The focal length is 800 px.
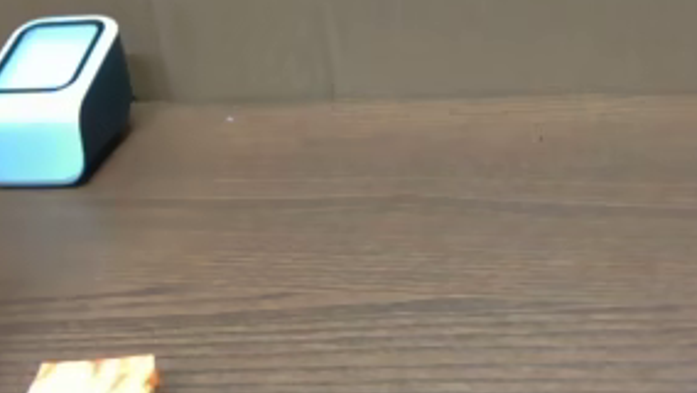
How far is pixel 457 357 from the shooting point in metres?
0.374

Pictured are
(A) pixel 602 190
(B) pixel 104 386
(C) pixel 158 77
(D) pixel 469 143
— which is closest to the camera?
(B) pixel 104 386

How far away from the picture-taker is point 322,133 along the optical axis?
23.56 inches

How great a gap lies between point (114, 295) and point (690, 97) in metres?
0.428

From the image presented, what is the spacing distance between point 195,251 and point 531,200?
0.672ft

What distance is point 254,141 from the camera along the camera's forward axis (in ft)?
1.964

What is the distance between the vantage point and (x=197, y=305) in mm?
433

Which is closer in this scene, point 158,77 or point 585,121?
point 585,121

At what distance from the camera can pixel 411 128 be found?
1.936 feet

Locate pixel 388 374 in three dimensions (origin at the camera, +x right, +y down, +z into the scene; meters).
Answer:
(0.019, 0.080, 0.370)

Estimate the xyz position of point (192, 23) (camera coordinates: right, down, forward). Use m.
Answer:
(-0.128, -0.143, 0.650)

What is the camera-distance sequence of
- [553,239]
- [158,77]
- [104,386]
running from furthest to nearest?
[158,77] → [553,239] → [104,386]

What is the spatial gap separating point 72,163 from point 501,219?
0.297 metres

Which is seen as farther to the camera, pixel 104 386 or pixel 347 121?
pixel 347 121

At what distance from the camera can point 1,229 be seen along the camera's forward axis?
0.526m

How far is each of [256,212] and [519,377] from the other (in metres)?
0.212

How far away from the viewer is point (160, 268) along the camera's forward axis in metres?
0.465

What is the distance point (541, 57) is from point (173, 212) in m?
0.298

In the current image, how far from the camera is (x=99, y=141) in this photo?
0.585 meters

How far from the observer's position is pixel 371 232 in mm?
476

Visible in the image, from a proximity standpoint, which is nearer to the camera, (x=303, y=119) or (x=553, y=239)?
(x=553, y=239)

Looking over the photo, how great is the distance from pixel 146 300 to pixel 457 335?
17.1cm

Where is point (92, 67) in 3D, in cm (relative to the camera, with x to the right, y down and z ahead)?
(-18.4, -9.3, 56.8)
